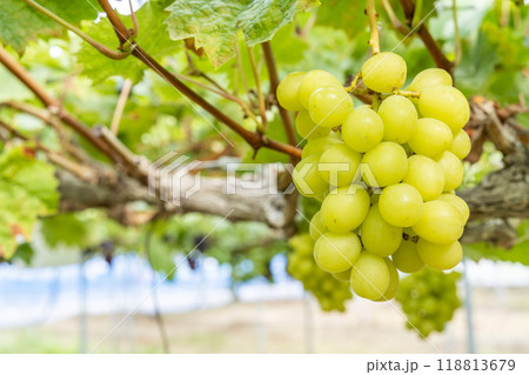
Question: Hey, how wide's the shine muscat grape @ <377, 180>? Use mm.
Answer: 127 mm

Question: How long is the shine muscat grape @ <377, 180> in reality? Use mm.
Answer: 186 mm

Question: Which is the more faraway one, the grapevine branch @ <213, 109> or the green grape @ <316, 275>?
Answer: the green grape

